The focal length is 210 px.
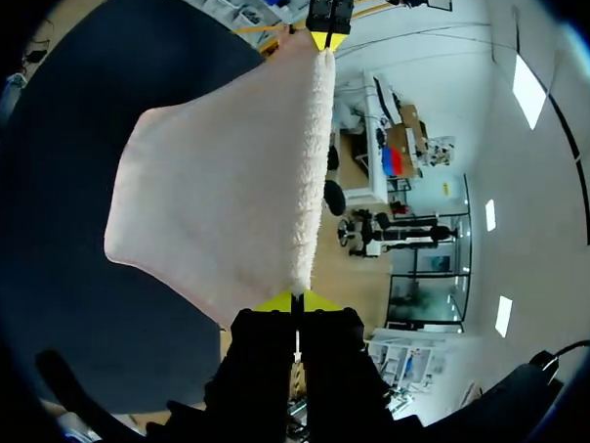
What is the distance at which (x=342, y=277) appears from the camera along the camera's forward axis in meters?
2.381

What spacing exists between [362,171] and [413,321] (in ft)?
10.248

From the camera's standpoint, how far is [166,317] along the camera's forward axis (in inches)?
13.84

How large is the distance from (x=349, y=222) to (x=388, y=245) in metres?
0.617

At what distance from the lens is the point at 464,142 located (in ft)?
7.481

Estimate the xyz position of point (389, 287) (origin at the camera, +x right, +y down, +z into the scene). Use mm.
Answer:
(2022, 1414, 3947)

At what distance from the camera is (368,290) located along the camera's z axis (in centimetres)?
303.2

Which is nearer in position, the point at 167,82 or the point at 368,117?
the point at 167,82

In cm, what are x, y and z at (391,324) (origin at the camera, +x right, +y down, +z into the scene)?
(200.9, 216.5, 360.2)

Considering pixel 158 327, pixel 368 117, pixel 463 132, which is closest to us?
pixel 158 327

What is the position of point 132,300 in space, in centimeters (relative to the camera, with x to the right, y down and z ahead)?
(-33.1, 16.0, 29.7)

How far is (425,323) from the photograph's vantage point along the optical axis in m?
3.105

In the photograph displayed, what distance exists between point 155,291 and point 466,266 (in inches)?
178.40

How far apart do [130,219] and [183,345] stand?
1.037ft

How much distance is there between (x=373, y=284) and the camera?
3.201 m

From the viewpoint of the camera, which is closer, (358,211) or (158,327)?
(158,327)

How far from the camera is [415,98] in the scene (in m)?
1.891

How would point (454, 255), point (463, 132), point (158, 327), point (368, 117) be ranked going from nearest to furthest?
point (158, 327) → point (368, 117) → point (463, 132) → point (454, 255)

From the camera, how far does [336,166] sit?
1.817 metres

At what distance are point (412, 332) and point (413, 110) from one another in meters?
3.492

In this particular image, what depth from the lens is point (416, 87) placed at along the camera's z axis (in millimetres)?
1726

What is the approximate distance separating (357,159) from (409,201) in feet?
6.998

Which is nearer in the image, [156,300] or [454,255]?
[156,300]
